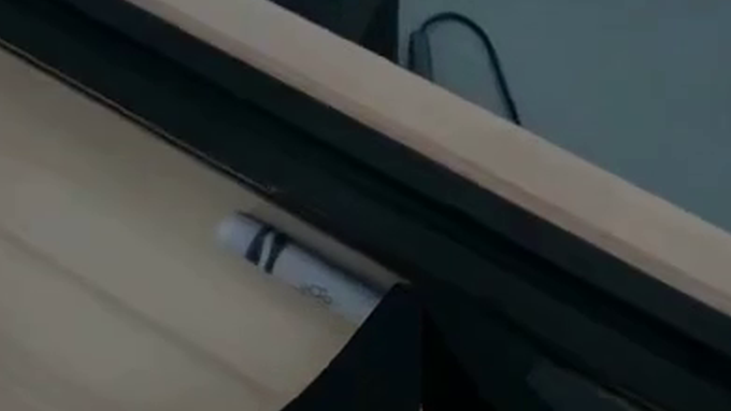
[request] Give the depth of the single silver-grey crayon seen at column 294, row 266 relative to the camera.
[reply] 12.7 centimeters
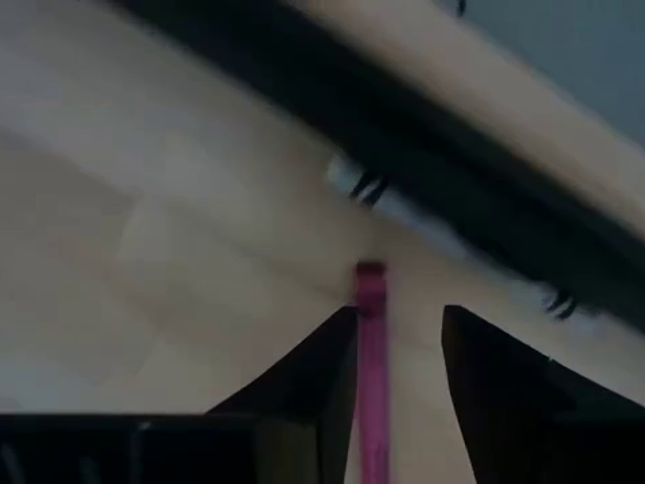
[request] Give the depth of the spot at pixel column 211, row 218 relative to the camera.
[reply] 12.1 centimeters
